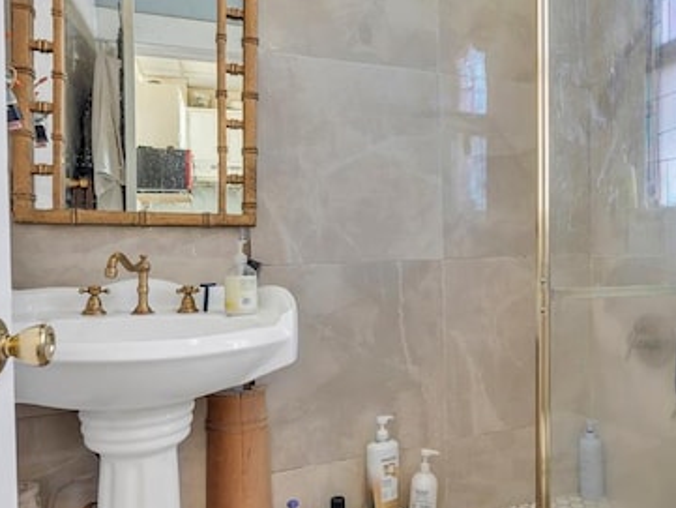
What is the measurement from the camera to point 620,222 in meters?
1.29

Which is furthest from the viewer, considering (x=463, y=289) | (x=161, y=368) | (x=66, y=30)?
(x=463, y=289)

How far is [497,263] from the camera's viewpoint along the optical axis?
1880mm

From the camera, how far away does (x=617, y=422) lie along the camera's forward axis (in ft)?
4.30

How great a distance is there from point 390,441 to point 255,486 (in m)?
0.42

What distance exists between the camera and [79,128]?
1581mm

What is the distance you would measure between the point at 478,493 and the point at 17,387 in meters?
1.40

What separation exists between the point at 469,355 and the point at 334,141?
828 millimetres

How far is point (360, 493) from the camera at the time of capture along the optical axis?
5.80 feet

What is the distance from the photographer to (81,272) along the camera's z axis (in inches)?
62.1

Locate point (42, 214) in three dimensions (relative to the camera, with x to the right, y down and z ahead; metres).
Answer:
(-0.71, -0.10, 1.53)

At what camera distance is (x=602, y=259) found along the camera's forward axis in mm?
1269

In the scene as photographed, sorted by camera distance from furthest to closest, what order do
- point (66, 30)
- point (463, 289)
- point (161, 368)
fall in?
point (463, 289) → point (66, 30) → point (161, 368)

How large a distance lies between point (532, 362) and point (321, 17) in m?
1.34

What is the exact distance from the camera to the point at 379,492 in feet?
5.61

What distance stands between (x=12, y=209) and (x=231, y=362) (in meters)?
0.71

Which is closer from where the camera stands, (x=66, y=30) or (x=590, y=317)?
(x=590, y=317)

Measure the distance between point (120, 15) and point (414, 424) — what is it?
1449mm

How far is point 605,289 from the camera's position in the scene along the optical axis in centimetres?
126

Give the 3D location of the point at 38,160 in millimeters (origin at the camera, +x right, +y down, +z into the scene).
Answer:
(-718, -232, 1540)

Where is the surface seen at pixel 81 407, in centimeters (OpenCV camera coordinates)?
(-48, 30, 120)

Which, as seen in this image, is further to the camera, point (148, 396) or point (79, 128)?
point (79, 128)

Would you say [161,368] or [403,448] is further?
[403,448]
